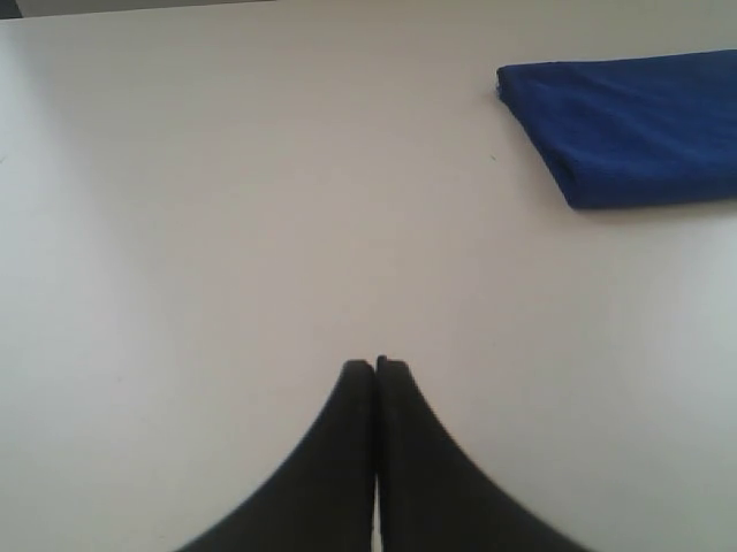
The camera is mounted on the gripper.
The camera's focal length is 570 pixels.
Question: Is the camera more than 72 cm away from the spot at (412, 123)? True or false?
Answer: false

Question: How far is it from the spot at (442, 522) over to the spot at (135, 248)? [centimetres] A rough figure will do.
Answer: 33 cm

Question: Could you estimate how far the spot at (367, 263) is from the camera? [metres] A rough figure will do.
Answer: 0.33 m

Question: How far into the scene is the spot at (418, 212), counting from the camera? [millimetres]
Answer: 369 mm

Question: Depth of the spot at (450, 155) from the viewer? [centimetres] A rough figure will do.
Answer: 42 cm

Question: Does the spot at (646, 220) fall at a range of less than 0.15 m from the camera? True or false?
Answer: false

